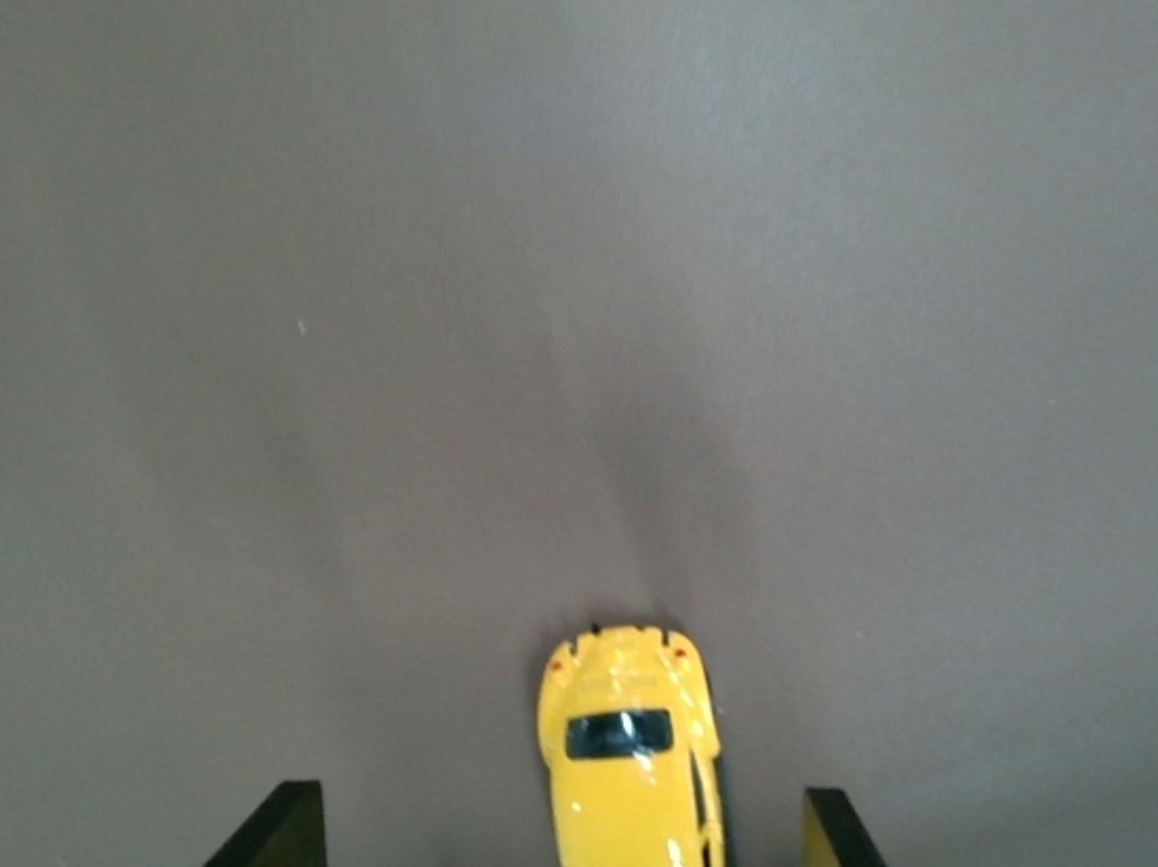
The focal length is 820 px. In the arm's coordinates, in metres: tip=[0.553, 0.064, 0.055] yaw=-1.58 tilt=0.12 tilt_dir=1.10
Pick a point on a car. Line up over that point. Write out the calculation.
Car: at (634, 840)
Where the gripper would land: (589, 753)
Gap right in the picture ≈ 0.011 m
Gap up in the picture ≈ -0.021 m
Picture right, in the arm's axes = (cos(yaw), sin(yaw)) = (cos(-1.58), sin(-1.58)) = (-0.009, -1.000)
Picture up, in the arm's axes = (-sin(yaw), cos(yaw)) = (1.000, -0.009)
Move = gap right × picture right + gap up × picture up = 0.011 × (-0.009, -1.000) + (-0.021) × (1.000, -0.009) = (-0.021, -0.011) m
New position = tip + move = (0.553, 0.064) + (-0.021, -0.011) = (0.532, 0.053) m
Length of the move = √((-0.021)² + (-0.011)²) = 0.024 m
Already lined up (within 0.02 m)? 0.024 ≥ 0.02, so no
